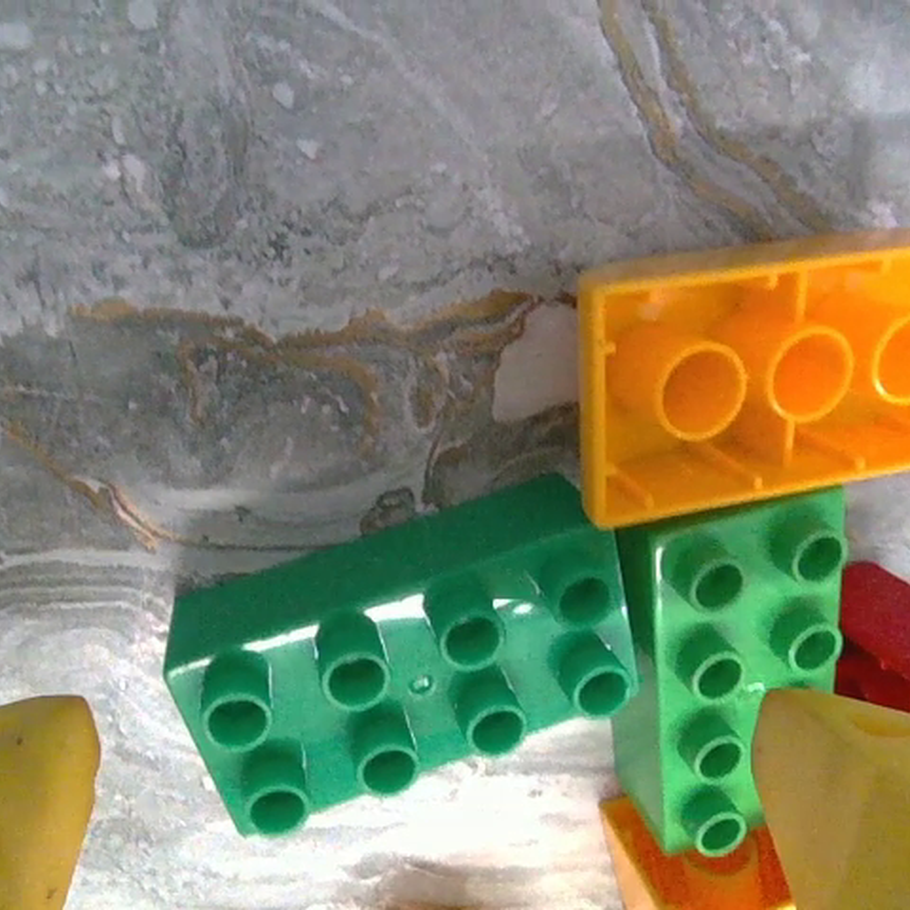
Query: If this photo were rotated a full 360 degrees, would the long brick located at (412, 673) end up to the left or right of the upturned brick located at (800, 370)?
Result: left
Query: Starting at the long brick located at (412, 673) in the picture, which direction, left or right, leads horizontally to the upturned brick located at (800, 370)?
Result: right
